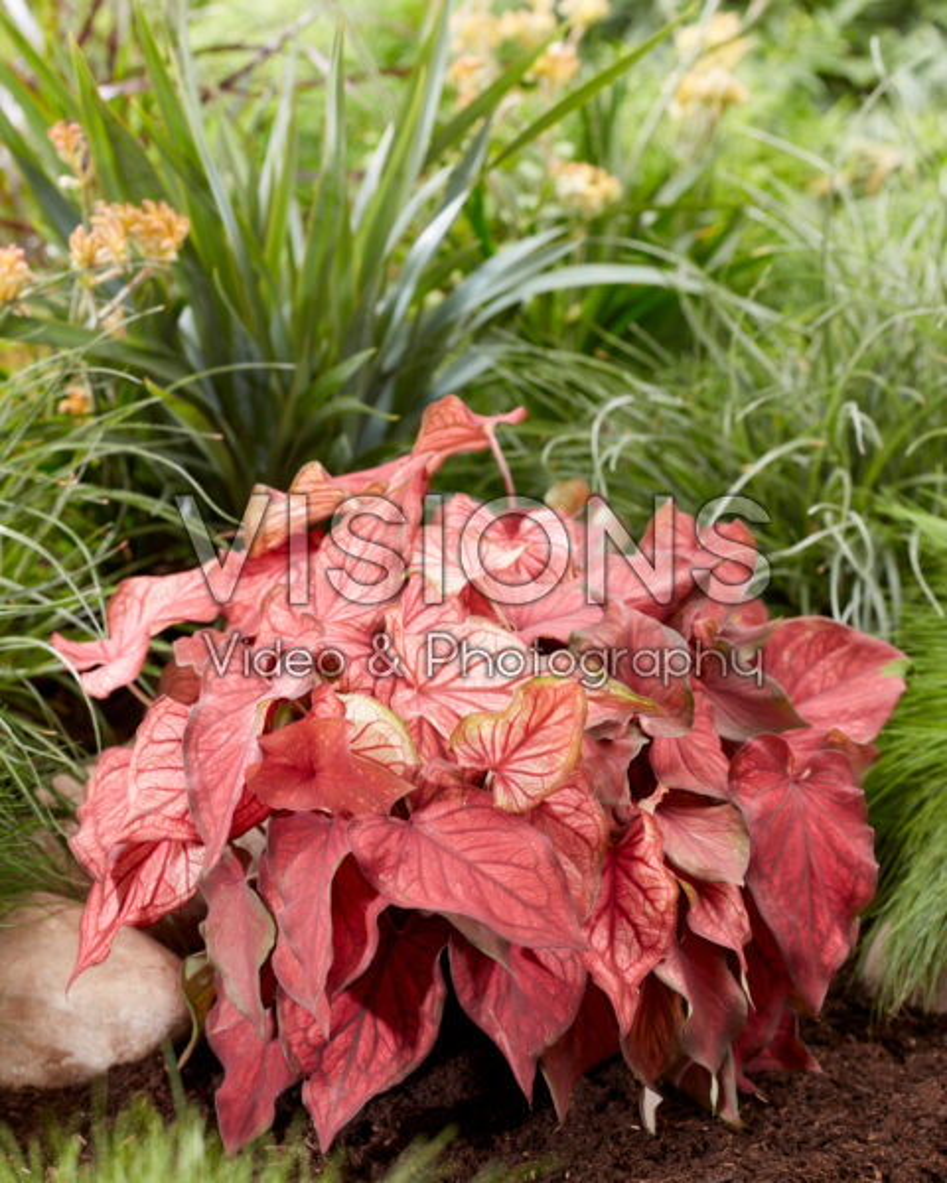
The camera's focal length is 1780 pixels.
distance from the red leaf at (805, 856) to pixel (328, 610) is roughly 12 in
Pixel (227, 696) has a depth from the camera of 37 in.
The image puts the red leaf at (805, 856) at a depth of 38 in.
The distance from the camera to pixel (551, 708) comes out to 35 in.
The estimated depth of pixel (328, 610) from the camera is 39 in.
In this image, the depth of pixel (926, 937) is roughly 44 in.
